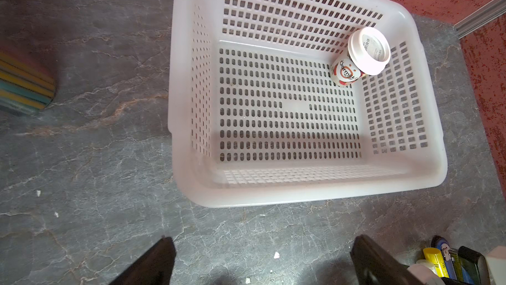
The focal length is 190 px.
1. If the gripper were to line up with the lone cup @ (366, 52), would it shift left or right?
right
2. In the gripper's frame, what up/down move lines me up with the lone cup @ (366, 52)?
Up 0.071 m.
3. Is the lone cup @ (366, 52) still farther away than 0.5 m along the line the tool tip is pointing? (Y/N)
N.
